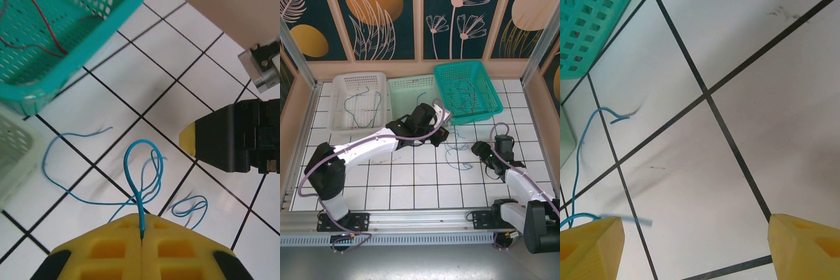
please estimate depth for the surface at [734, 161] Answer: Roughly 135mm from the viewpoint.
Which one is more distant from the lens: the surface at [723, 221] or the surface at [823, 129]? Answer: It's the surface at [723, 221].
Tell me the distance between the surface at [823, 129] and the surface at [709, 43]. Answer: My estimate is 85mm.
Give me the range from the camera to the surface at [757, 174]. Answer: 128mm, roughly.
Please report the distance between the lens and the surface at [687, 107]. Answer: It's roughly 154mm from the lens.
